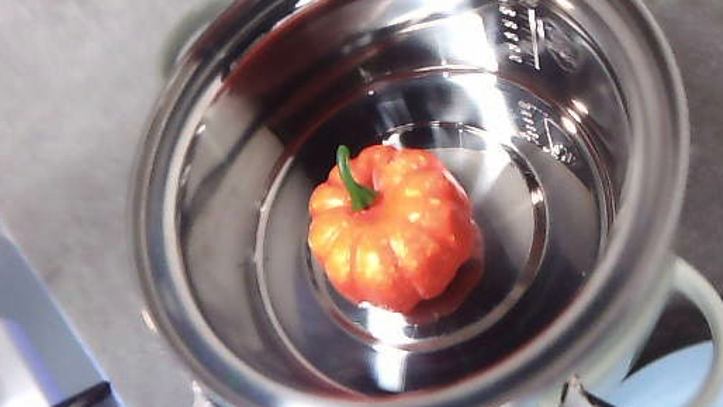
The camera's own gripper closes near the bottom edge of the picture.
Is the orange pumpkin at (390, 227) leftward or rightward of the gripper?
right
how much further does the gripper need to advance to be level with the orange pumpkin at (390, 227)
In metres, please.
0.155
